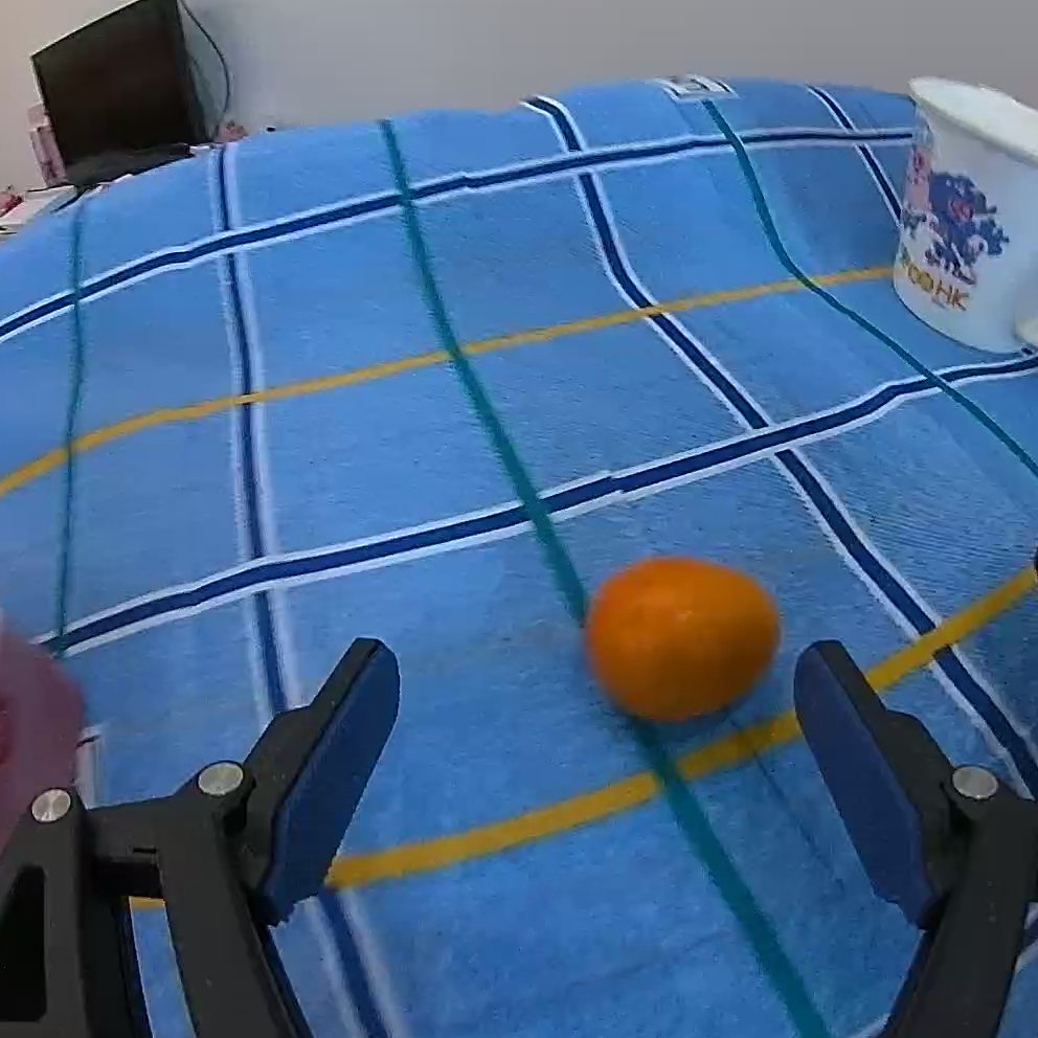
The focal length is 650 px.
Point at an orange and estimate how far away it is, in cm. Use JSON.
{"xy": [681, 633], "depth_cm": 12.2}
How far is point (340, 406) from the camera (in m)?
0.200
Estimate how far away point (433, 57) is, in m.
1.099
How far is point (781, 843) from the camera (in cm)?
11.5
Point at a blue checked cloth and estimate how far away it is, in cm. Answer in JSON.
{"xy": [577, 968], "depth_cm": 9.8}
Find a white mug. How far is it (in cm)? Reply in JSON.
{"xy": [1007, 194], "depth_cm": 18.1}
